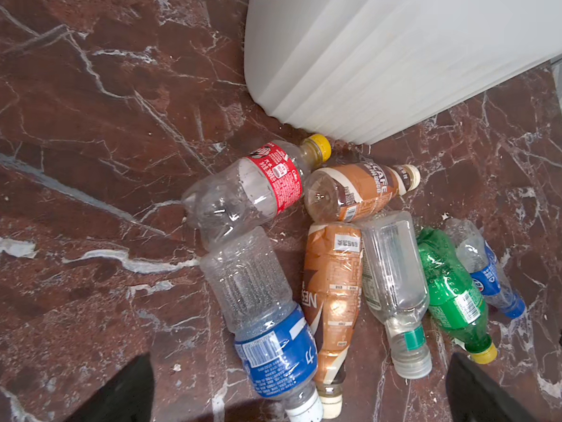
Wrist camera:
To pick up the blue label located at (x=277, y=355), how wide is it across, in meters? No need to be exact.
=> 0.06 m
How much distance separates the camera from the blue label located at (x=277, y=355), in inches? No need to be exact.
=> 10 in
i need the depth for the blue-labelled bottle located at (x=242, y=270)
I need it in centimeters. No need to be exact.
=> 26 cm
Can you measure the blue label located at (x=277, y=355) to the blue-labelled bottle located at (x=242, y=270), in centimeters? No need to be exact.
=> 7 cm
